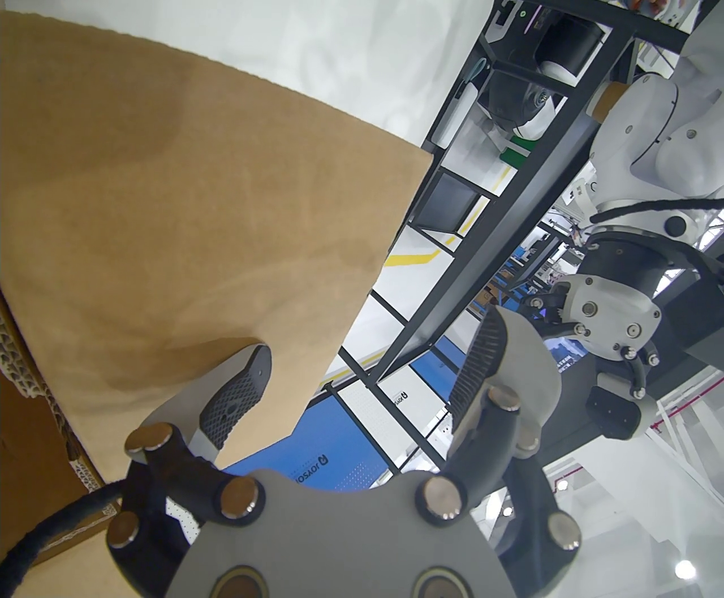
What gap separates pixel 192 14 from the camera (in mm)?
148

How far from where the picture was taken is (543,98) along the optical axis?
87.7 cm

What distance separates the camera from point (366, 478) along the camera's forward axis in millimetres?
2370

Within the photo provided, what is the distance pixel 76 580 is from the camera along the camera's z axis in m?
0.147

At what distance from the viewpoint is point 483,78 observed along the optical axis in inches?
24.03
